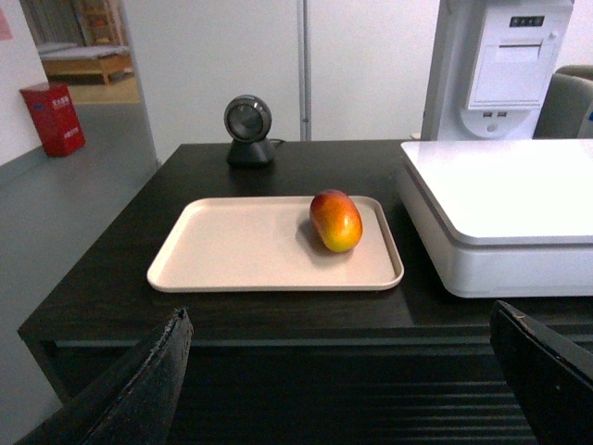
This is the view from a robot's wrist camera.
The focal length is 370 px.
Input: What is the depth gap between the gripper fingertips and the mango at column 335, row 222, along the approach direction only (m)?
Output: ~0.330 m
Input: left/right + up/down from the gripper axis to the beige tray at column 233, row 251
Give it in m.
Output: 0.103 m left; 0.205 m down
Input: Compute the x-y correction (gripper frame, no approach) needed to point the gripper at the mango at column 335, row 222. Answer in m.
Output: 0.031 m right; 0.156 m down
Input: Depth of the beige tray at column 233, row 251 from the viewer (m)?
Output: ~0.494 m
